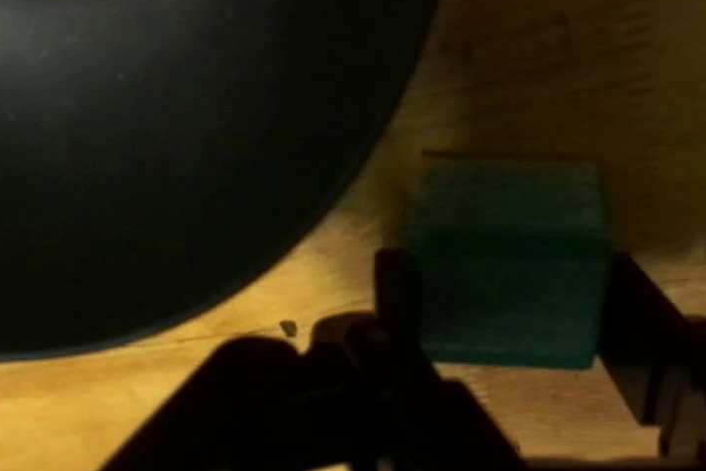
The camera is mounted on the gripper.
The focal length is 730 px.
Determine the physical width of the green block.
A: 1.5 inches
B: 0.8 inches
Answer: A
